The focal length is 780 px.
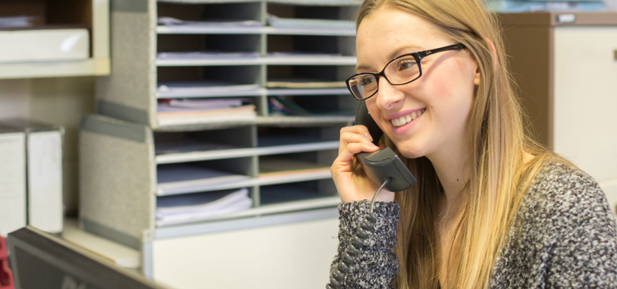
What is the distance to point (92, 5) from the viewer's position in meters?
1.55

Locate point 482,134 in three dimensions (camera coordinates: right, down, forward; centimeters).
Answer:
(23, -1, 105)

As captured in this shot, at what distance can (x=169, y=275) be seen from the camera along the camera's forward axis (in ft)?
4.98

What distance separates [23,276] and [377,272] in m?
0.56

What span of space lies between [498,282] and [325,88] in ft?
2.56

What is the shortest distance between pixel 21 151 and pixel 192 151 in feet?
1.11

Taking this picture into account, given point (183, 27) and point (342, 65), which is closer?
point (183, 27)

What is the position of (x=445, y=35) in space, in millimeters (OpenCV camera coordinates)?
(174, -140, 1007)

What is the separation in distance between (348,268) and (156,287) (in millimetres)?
622

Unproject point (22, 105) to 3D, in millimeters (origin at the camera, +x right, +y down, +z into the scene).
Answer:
(-641, -88, 1716)

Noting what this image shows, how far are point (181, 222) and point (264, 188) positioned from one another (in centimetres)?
34

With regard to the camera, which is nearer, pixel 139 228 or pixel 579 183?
pixel 579 183

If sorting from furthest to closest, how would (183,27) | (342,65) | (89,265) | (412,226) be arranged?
(342,65) > (183,27) > (412,226) > (89,265)

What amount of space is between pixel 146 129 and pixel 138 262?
0.85 ft

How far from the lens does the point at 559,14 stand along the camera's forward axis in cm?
162

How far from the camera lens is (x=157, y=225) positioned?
1.50 m

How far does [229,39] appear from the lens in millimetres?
1700

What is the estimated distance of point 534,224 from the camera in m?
0.94

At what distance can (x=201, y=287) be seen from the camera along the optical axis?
5.09ft

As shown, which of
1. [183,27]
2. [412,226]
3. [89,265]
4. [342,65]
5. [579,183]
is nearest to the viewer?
[89,265]

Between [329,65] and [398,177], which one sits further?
[329,65]

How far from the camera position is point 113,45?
1.58 meters

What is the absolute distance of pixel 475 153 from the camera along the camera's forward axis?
3.46 feet
